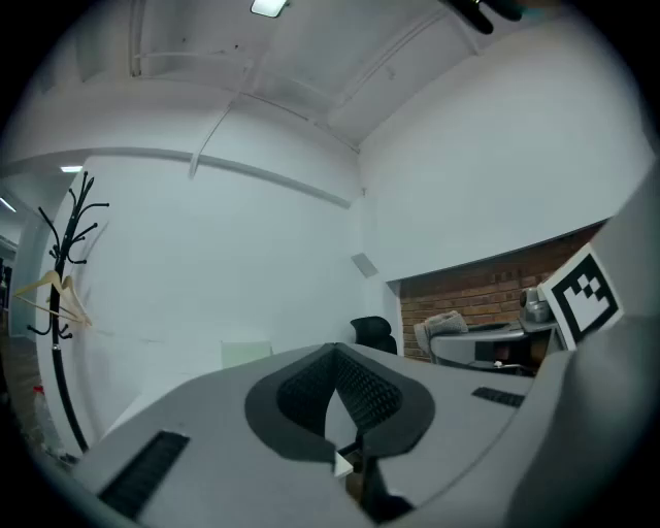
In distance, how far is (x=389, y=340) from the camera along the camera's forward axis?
1085 mm

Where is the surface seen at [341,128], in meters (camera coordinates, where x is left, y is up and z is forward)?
(-0.112, 1.649, 1.524)

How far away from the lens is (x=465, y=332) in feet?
0.480

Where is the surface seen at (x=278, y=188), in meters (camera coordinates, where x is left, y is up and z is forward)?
(0.411, 0.592, 1.094)

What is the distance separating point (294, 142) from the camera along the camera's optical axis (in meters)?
1.224

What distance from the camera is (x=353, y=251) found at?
53.03 inches

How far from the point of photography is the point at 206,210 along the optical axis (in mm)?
759

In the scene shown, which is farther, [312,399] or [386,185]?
[386,185]

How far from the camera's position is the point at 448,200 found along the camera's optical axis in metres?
0.889

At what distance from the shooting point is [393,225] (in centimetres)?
124.5

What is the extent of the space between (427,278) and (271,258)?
116.0cm

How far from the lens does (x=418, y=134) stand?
42.43 inches

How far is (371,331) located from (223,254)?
1054 mm

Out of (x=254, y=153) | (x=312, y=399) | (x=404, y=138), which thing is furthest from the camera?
(x=404, y=138)

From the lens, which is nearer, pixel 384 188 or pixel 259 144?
pixel 259 144

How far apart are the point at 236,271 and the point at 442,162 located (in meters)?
1.604

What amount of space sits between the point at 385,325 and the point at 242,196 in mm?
1345
